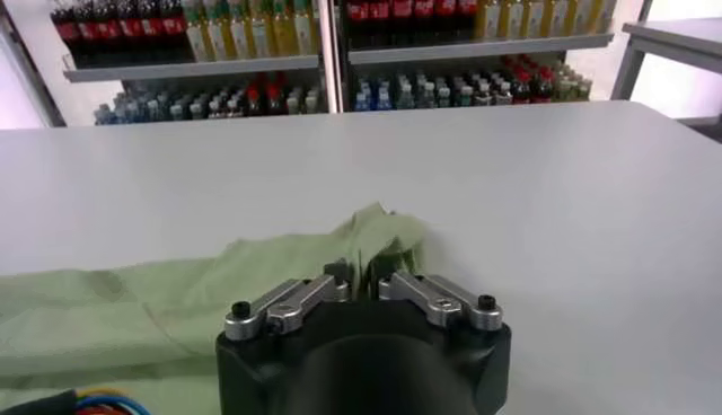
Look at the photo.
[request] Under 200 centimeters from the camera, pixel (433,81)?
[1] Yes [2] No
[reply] 1
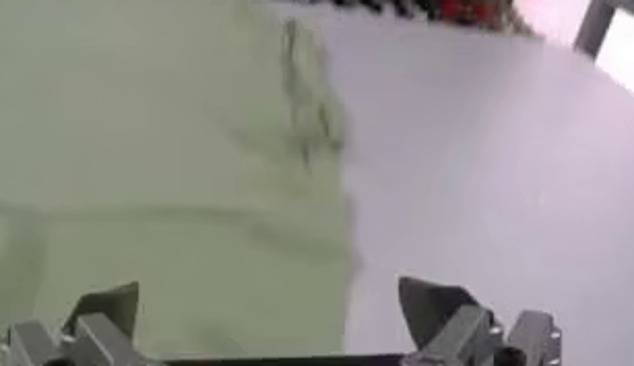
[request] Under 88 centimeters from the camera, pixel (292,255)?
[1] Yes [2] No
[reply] 1
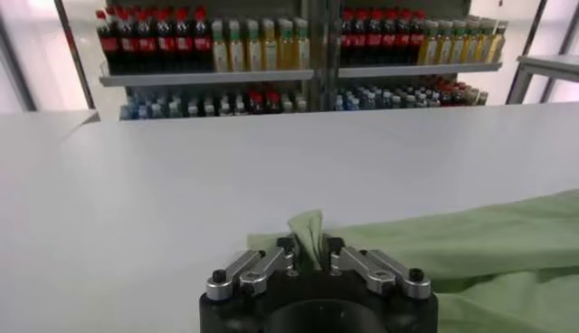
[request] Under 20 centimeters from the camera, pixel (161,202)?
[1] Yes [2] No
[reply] 2
